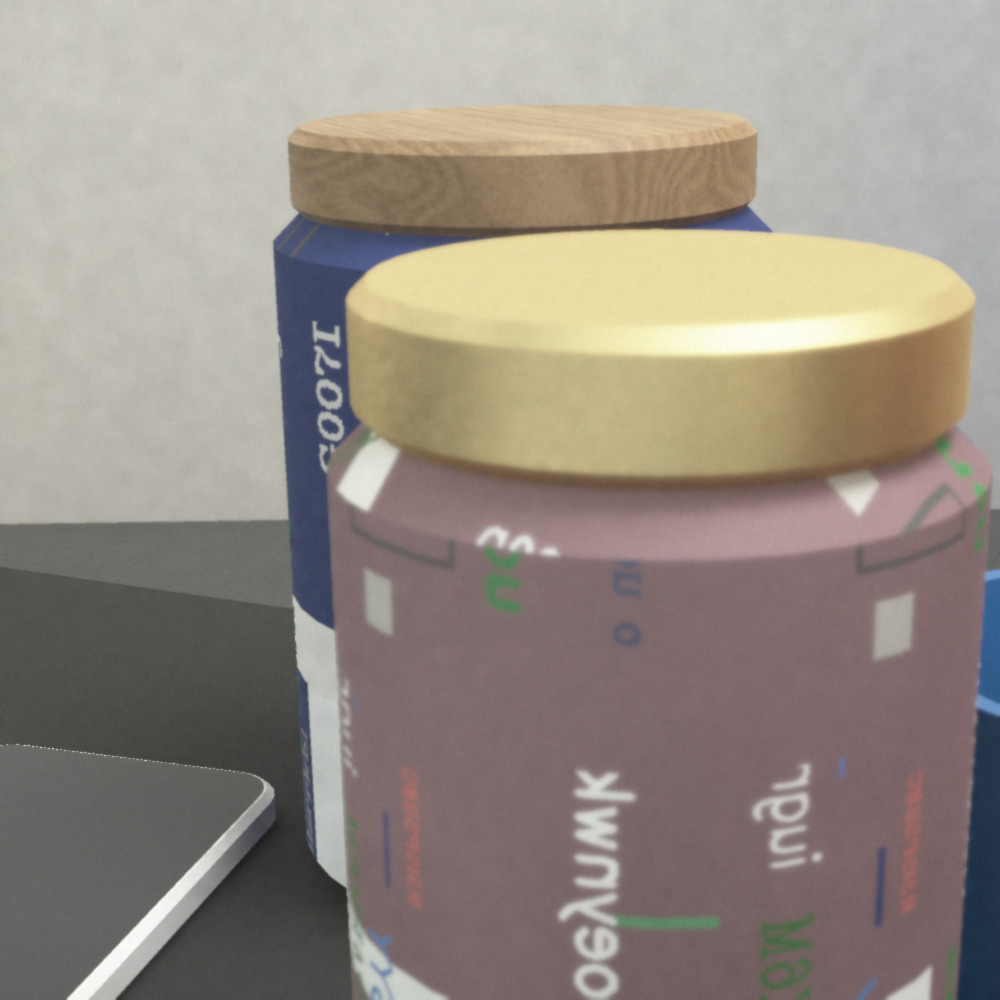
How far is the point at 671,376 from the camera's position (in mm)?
149

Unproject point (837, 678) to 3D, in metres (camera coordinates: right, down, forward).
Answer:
(0.031, 0.016, 0.157)

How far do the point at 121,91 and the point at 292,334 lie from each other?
9.944 feet

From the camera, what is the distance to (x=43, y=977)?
0.282 meters

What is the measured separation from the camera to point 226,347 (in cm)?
329.6

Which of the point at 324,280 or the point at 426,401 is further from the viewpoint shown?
the point at 324,280

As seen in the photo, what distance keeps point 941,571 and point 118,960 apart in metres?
0.180

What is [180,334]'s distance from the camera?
328.9cm

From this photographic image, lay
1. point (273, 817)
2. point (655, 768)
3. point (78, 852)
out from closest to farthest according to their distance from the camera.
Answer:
point (655, 768), point (78, 852), point (273, 817)

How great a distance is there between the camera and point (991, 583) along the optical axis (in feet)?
0.858

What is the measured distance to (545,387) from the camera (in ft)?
0.498

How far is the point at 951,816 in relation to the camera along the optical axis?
17.5 cm

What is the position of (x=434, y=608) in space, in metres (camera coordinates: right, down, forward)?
(-0.006, 0.010, 0.161)

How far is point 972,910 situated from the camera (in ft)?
0.754

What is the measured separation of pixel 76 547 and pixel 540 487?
10.502 ft

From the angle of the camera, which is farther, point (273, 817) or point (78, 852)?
point (273, 817)

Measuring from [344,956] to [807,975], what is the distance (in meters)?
0.151
